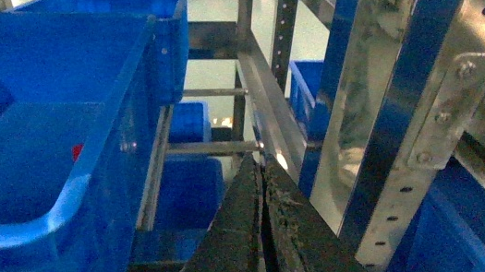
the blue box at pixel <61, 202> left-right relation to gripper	left
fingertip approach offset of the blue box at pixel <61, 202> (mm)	79
